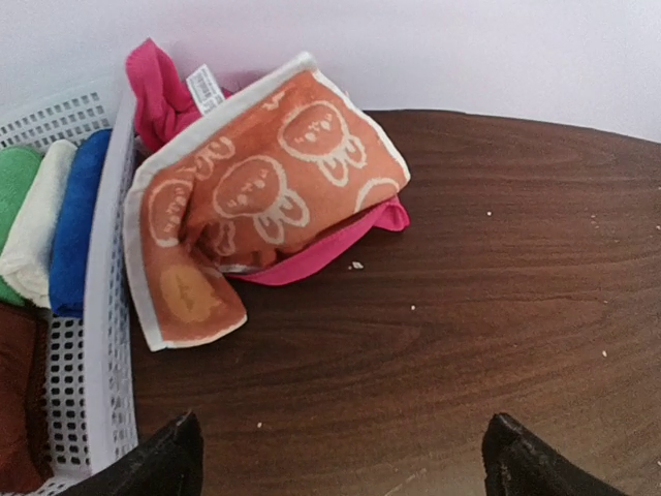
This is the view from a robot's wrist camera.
Question: Suppose a robot must pull the basket at pixel (88,397), not push it, so it lines up with the image centre. Which side of the basket at pixel (88,397) should the gripper hold, left or right?
Answer: right

Question: A vertical line starts at the photo's centre and slides sideways. To reach a side edge without ever crossing the pink towel at pixel (166,103), which way should it slide, left or right?
Answer: right

